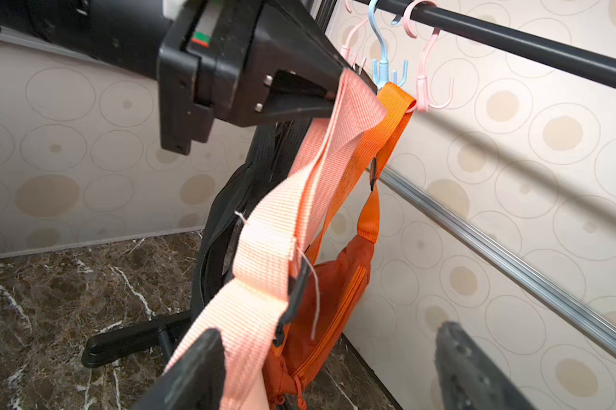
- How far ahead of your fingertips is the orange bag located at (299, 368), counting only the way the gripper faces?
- About 19.8 centimetres
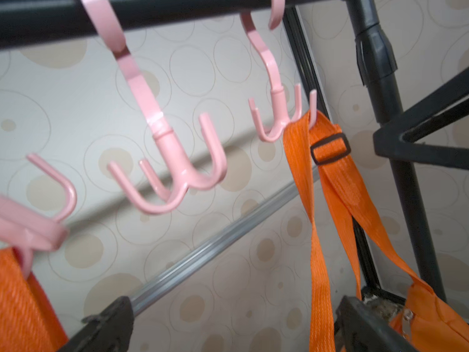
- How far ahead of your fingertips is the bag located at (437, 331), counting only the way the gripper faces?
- About 7.9 centimetres
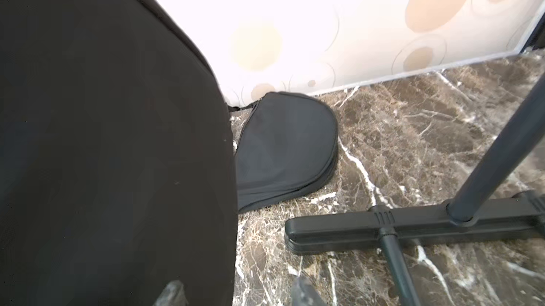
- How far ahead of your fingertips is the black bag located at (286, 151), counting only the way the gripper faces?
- About 30.2 centimetres
